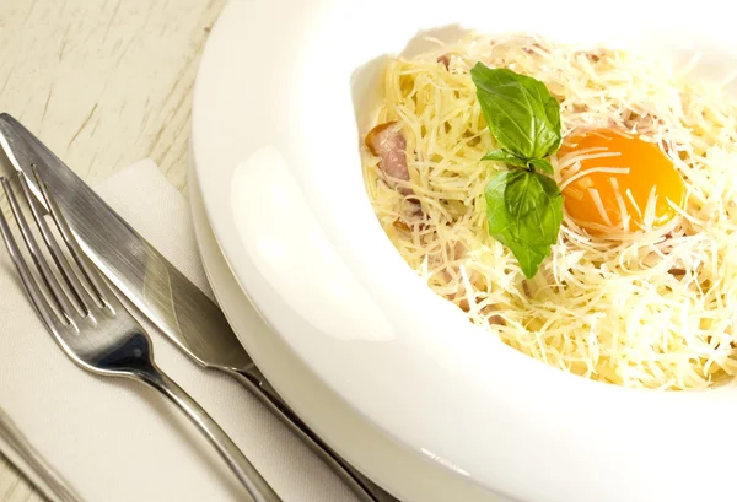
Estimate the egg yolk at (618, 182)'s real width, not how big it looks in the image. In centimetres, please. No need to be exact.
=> roughly 4 cm
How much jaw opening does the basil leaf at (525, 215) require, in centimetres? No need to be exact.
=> roughly 2 cm
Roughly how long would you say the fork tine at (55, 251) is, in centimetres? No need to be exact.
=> roughly 4 cm
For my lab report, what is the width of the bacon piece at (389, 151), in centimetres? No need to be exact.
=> roughly 1 cm
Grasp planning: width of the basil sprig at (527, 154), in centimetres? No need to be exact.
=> roughly 2 cm
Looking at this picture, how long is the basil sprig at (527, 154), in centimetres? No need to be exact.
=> roughly 6 cm
